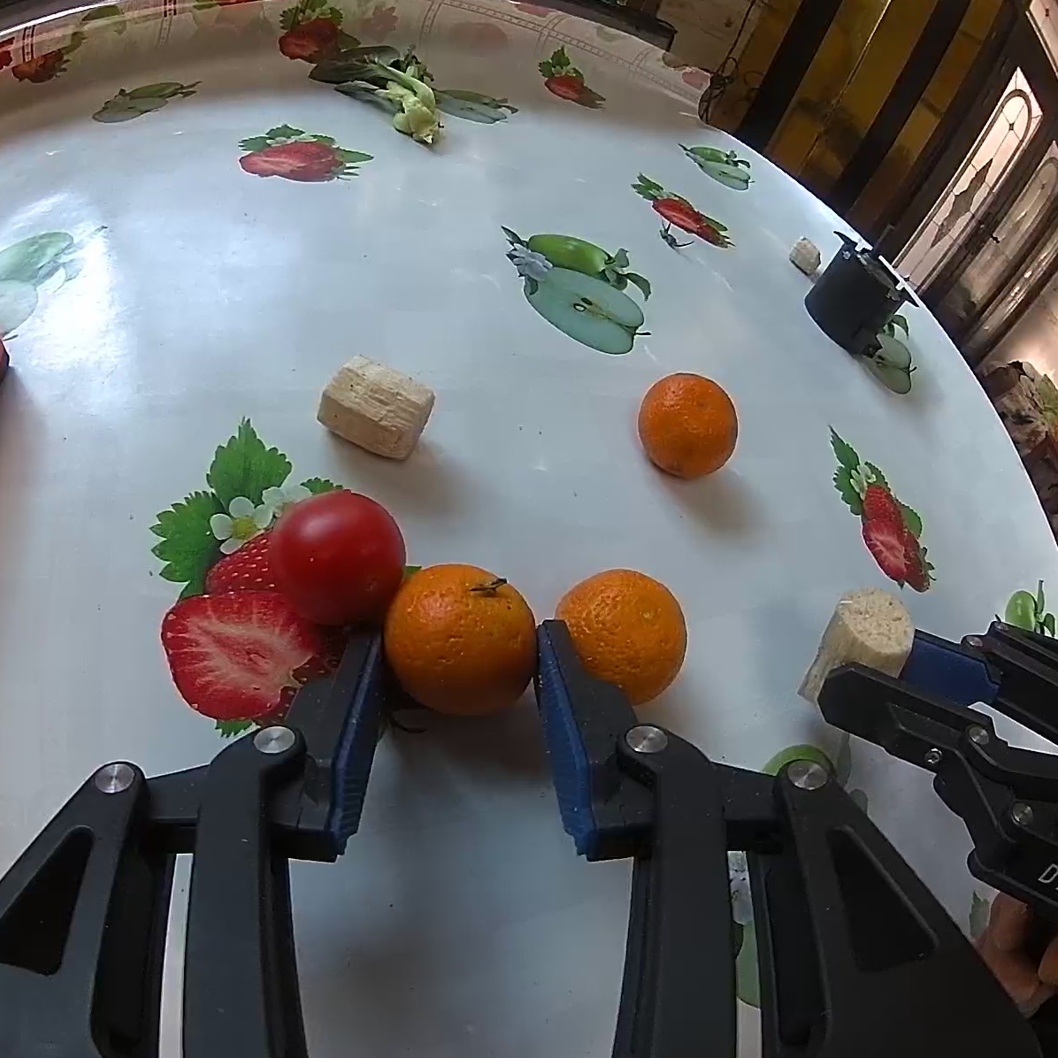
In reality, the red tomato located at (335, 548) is 3.1 cm wide.
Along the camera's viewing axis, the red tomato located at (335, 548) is 11.3 cm out.
